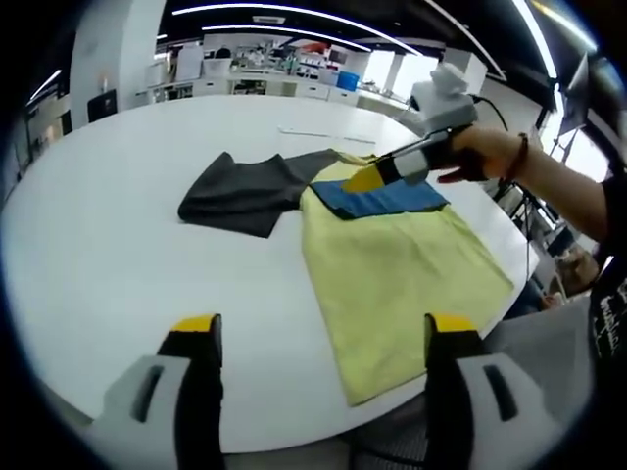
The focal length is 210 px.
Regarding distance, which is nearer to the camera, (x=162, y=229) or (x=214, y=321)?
(x=214, y=321)

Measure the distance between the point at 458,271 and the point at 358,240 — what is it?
170 millimetres

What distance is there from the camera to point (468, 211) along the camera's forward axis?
434 millimetres

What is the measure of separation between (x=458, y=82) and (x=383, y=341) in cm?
28.5

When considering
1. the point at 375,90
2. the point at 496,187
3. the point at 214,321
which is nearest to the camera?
the point at 214,321

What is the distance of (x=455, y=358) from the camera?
59mm

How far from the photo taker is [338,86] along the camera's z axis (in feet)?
7.30

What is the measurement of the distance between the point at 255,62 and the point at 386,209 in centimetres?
600.2

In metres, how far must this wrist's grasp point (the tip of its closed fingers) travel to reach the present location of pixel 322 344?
0.06

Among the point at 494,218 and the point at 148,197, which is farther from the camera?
the point at 494,218

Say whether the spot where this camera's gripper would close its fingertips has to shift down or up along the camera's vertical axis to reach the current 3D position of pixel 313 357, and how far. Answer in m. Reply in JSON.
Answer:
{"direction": "down", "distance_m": 0.056}

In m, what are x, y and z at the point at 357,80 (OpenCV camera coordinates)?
(0.461, -1.941, 2.134)

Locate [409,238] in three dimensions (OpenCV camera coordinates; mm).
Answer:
(133, 12, 291)

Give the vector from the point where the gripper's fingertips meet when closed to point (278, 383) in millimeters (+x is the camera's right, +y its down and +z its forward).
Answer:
(-31, 69, 2)

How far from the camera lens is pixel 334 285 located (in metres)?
0.21

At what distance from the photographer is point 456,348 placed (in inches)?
2.58

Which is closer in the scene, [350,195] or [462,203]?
[350,195]

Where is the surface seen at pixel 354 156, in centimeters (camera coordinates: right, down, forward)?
(7.6, -17.3, 45.6)

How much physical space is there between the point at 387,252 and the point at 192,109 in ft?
2.83

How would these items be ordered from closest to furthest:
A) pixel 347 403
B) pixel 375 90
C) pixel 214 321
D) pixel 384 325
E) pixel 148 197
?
pixel 214 321 < pixel 347 403 < pixel 384 325 < pixel 148 197 < pixel 375 90

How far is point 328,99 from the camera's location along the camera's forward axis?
2144 millimetres

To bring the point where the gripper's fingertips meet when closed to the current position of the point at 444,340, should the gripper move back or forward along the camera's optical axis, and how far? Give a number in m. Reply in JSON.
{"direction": "back", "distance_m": 0.050}

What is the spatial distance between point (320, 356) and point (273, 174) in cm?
28.1

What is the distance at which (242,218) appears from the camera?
9.58 inches

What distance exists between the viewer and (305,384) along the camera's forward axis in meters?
0.13

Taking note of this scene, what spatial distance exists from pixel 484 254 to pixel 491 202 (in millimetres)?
408

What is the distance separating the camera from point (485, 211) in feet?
1.54
